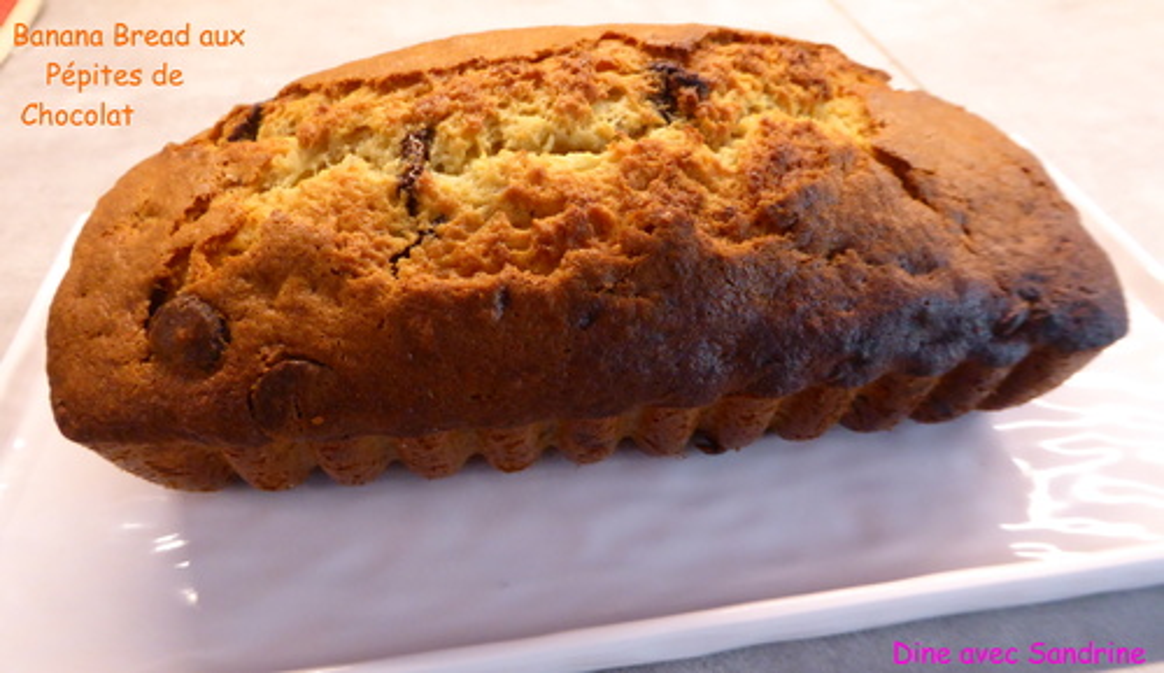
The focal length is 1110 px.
Input: Would the chocolate chip located at (294, 399) go between two walls 40 millimetres apart? Write 1 for yes and 0 for no.
Output: 1
Input: Determine the length of the banana bread loaf. In mm, please. Roughly is fine. Don't use digits.
Output: Two hundred twenty-five millimetres.
Input: Planning a pinch grasp on the banana bread loaf: how wide is it, in mm? Roughly is fine. Don't use digits.
Output: Ninety-two millimetres.
